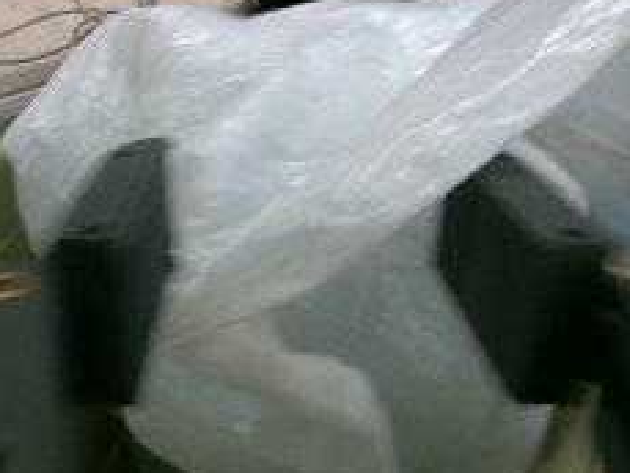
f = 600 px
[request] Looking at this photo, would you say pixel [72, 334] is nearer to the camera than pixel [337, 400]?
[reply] Yes.
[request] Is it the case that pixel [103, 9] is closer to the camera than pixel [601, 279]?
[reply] No.
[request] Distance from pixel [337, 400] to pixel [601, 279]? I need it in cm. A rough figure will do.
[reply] 8 centimeters.
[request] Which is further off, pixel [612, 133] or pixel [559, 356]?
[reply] Pixel [612, 133].
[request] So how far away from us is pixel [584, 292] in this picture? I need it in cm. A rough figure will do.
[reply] 8 centimeters.
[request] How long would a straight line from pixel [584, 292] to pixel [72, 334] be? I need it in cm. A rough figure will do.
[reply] 7 centimeters.
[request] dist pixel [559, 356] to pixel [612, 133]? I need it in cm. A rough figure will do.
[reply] 10 centimeters.
